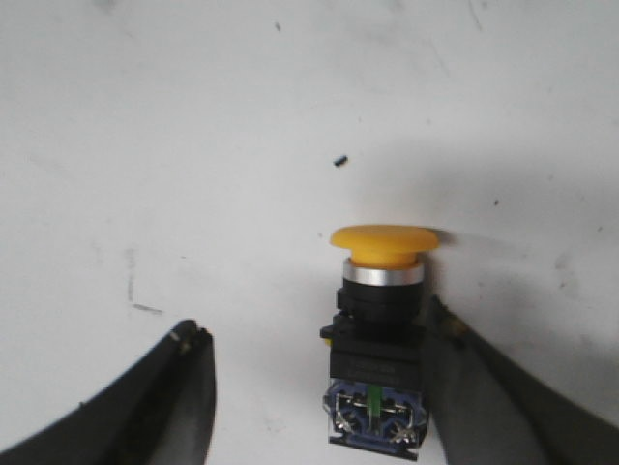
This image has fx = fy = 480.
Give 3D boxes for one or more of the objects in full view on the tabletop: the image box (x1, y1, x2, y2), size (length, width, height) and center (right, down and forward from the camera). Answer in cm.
yellow push button switch: [331, 225, 439, 269], [3.4, 1.4, 3.2], [2.8, 0.4, 17.1] cm

